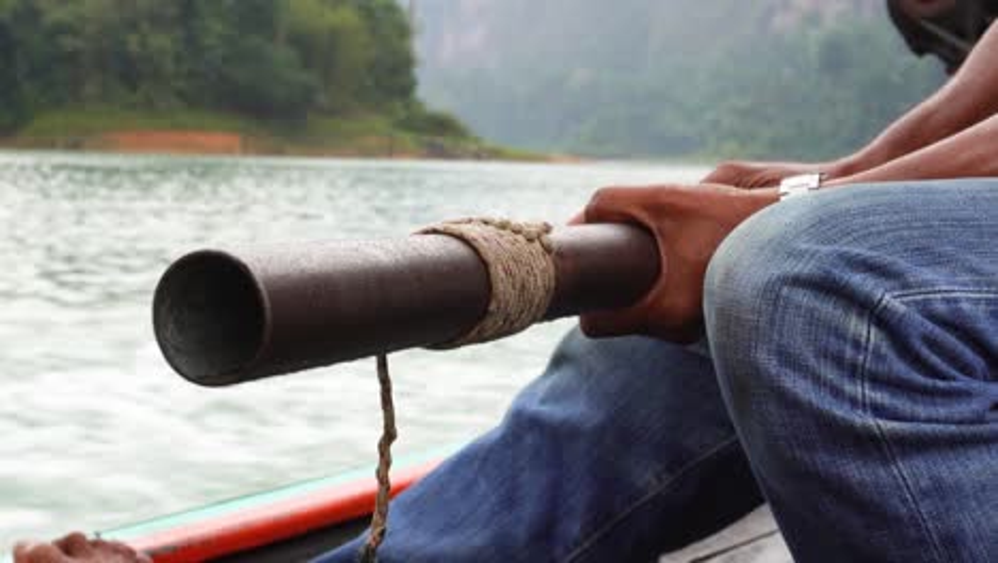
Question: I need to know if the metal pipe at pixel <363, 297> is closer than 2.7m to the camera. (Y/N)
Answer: Y

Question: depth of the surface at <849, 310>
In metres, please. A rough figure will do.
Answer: around 1.2m

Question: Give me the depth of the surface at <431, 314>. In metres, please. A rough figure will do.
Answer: around 1.1m

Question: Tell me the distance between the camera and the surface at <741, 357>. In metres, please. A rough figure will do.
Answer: around 1.2m

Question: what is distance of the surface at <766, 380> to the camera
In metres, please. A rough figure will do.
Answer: around 1.2m

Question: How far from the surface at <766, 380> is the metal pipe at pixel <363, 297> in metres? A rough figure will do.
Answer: around 0.3m

